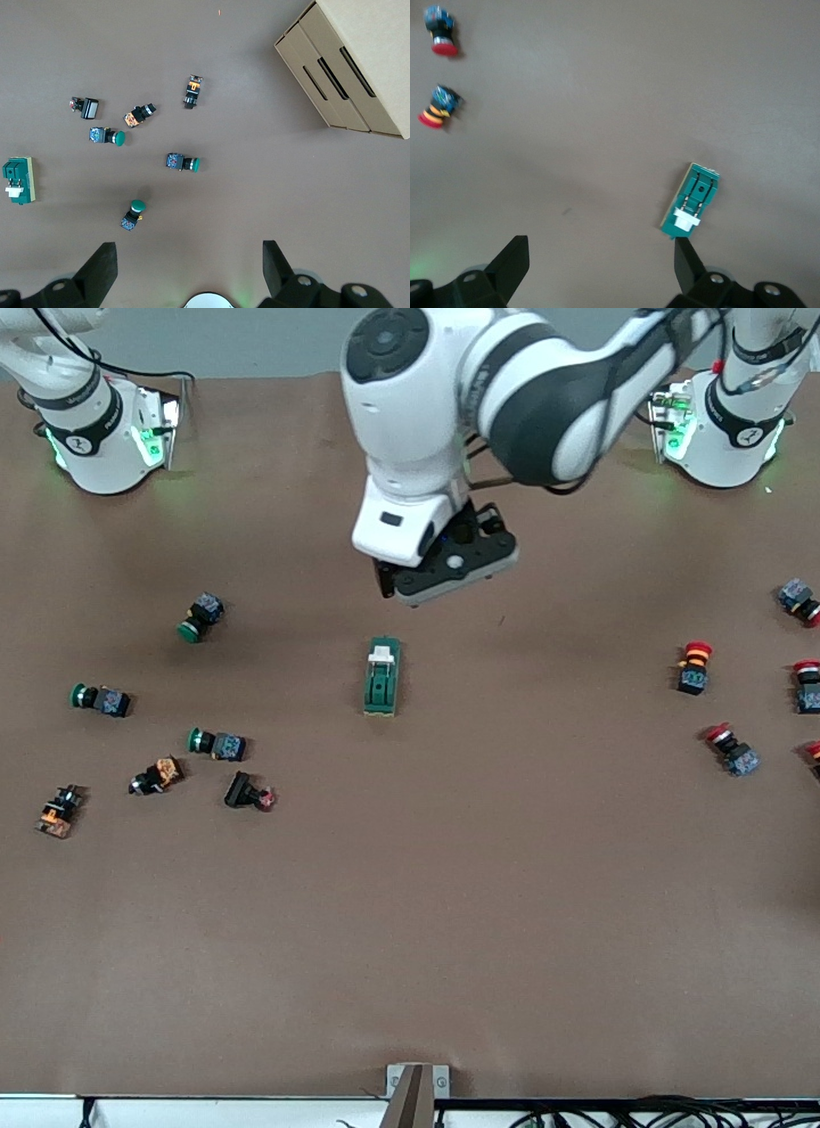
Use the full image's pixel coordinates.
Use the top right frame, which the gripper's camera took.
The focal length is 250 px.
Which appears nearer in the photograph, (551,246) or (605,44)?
(605,44)

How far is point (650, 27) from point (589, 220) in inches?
13.33

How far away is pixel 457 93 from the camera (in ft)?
1.507

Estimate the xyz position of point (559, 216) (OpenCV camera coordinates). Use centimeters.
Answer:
(-10.4, 10.6, 44.6)

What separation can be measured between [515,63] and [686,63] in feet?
0.968

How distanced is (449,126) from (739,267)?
1.883 ft

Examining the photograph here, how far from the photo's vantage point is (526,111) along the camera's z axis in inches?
17.38

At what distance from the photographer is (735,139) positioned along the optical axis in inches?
15.46

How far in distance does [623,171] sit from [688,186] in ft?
0.368

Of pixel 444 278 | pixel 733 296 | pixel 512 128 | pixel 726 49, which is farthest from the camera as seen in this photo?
pixel 444 278

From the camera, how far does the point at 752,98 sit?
1.262 feet

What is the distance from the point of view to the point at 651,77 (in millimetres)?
406

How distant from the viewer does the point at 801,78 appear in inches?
14.67

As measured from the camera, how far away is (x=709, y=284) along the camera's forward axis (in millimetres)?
101

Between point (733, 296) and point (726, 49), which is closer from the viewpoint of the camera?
point (733, 296)

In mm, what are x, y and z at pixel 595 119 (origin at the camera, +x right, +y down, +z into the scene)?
(-37, -64, 424)

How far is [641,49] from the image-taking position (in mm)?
405
